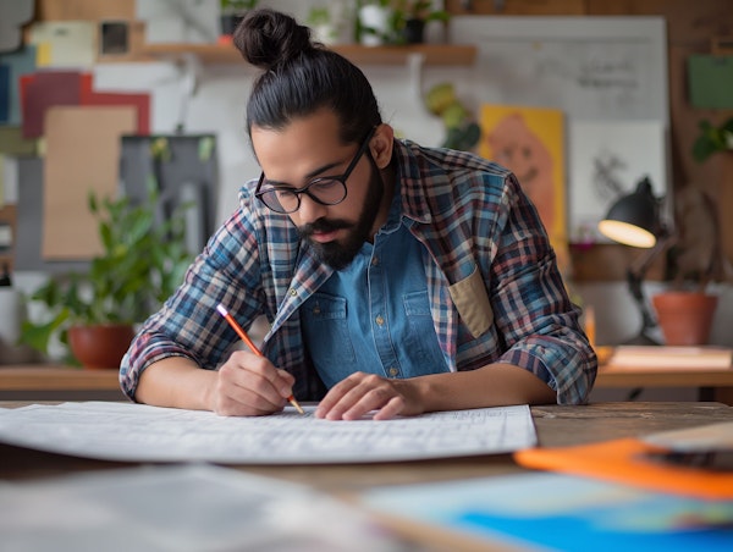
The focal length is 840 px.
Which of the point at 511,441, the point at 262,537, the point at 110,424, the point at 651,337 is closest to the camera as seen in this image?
the point at 262,537

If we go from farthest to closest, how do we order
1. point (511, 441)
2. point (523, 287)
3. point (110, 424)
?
point (523, 287)
point (110, 424)
point (511, 441)

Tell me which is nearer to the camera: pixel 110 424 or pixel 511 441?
pixel 511 441

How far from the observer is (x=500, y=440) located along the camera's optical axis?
73cm

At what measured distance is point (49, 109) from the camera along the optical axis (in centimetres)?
291

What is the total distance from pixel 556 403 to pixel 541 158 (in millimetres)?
1766

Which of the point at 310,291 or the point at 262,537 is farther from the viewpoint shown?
the point at 310,291

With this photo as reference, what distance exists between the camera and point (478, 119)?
2883 mm

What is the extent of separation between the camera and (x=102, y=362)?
245cm

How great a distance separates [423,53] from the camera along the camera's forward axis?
2773 mm

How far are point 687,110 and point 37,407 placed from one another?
2482mm

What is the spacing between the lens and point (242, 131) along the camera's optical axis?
9.46 ft

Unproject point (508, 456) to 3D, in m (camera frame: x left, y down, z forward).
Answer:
(-0.12, 0.15, 0.70)

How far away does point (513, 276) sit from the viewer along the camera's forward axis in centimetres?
134

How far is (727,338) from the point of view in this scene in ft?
9.39

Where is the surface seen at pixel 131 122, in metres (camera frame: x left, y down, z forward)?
(0.81, -0.53, 2.89)

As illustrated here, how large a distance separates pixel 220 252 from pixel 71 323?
57.4 inches

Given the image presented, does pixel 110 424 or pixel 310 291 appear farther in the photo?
pixel 310 291

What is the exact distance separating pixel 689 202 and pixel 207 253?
6.51ft

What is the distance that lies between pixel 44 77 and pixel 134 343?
1900 mm

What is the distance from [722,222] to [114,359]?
2.04m

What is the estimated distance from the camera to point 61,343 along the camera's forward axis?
271 cm

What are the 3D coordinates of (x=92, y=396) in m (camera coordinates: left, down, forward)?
(0.84, 0.37, 2.55)
